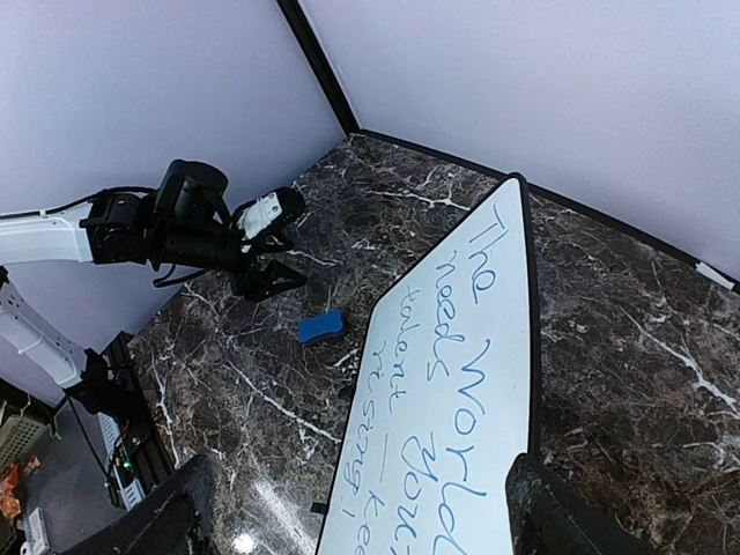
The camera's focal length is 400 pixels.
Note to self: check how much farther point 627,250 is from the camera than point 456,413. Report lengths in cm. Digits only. 19.9
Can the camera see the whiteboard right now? yep
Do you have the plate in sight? nope
